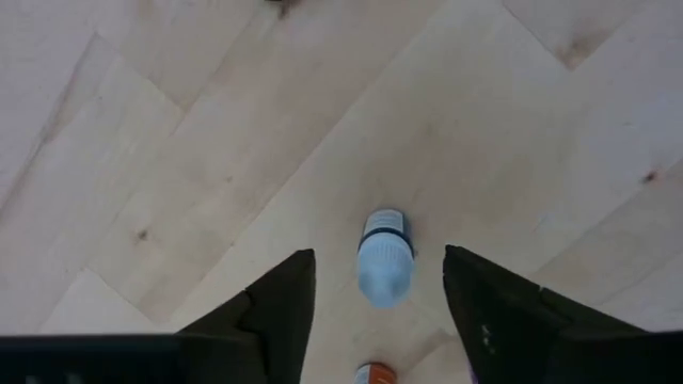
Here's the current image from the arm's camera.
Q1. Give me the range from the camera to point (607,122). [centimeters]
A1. 11.5 centimeters.

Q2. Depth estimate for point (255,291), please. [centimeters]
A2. 7.4 centimeters.

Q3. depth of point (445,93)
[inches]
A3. 4.7 inches.

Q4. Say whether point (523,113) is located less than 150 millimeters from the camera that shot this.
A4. Yes.

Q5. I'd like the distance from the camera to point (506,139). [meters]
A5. 0.121 meters.

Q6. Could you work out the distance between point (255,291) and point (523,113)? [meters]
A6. 0.104 meters.

